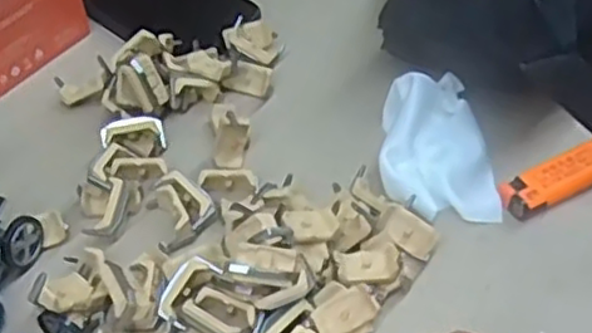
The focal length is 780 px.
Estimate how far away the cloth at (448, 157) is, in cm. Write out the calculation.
Opposite edges: (426, 74), (468, 222)
Physical size ≈ 8.6 cm
Size in pixels = √((468 - 426)² + (222 - 74)²) = 154 px
Distance = focal length × physical size / size in pixels = 780 × 8.6 / 154 = 43.6 cm
